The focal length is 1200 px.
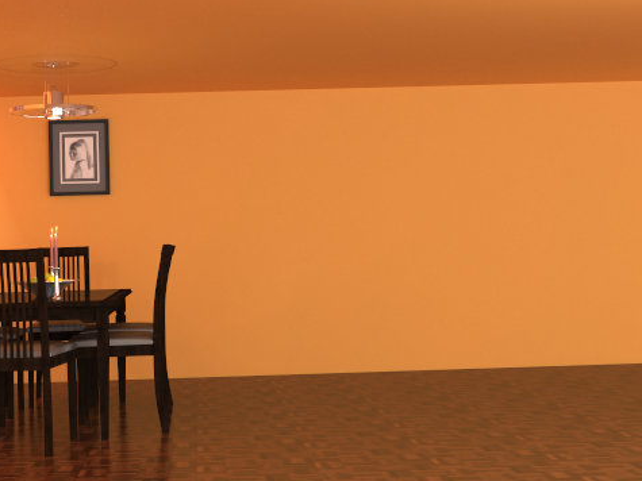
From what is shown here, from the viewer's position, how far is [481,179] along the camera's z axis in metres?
7.37

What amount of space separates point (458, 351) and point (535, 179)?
115 cm

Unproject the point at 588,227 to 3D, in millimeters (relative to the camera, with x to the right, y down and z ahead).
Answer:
(1618, -85, 7434)

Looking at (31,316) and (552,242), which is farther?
(552,242)

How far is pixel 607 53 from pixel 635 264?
1.70m

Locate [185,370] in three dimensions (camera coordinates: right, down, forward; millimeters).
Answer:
(-810, 776, 7186)

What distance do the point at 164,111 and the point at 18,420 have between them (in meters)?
2.33

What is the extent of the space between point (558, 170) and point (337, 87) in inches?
57.1

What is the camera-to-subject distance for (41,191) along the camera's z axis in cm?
710

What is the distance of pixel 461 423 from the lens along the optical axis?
5.25m

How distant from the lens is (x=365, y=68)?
6.44 metres

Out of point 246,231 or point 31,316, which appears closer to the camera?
point 31,316

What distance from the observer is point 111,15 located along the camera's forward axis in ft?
15.3

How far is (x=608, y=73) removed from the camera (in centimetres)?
706

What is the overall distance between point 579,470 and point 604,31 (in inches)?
88.3

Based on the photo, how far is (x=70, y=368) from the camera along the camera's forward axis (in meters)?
5.00

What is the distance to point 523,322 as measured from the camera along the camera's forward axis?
7.39 m

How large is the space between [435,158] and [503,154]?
41 cm

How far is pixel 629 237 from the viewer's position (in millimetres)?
7462

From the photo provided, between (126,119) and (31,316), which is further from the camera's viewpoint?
(126,119)

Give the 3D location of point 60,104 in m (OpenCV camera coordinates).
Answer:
(-1.25, -0.65, 5.64)
